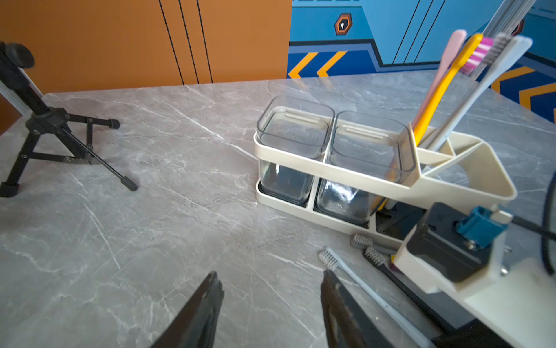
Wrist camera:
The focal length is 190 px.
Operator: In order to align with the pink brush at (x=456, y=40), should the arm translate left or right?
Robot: right
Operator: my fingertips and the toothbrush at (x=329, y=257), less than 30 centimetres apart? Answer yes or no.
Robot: yes
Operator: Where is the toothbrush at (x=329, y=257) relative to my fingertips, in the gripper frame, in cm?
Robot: right: 6.7 centimetres, then down: 10.0 centimetres, then forward: 9.8 centimetres
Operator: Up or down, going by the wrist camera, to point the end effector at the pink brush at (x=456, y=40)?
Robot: up
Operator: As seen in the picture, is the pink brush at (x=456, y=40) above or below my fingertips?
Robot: above
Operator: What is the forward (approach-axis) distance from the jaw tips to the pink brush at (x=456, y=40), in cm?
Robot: 13.1 centimetres
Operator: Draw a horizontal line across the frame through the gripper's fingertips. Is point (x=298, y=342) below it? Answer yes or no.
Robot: yes
